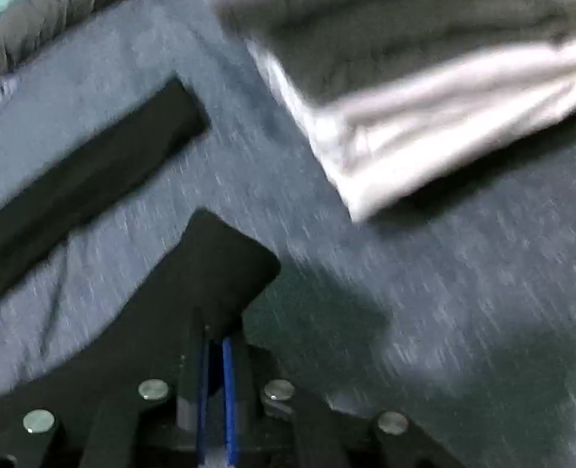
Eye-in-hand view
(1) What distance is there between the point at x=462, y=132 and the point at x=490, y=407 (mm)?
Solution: 150
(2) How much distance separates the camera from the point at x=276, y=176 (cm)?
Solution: 30.1
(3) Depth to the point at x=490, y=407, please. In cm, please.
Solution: 16.4
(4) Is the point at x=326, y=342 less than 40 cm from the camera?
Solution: yep
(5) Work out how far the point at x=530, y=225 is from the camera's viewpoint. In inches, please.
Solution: 8.2
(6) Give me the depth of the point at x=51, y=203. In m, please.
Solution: 0.346
